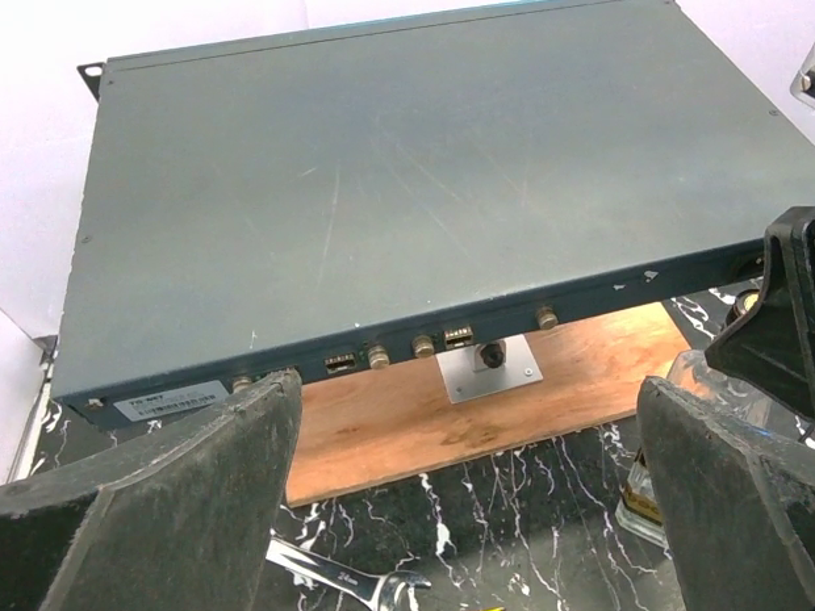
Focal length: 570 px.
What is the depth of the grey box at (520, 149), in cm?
35.2
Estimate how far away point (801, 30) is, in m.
0.652
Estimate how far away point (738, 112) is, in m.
0.374
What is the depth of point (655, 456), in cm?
13.6
